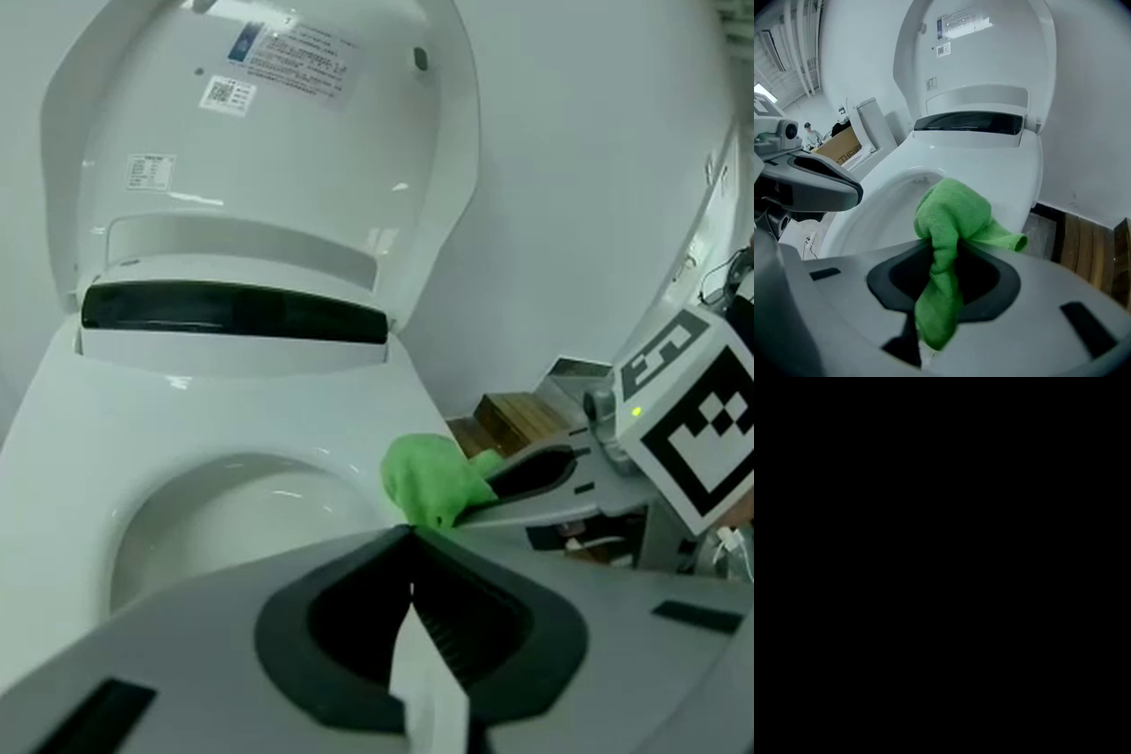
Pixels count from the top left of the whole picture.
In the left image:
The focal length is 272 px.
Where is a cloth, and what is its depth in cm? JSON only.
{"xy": [428, 477], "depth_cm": 16.4}
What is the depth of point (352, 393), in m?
0.27
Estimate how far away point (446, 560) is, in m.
0.08
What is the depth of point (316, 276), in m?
0.31
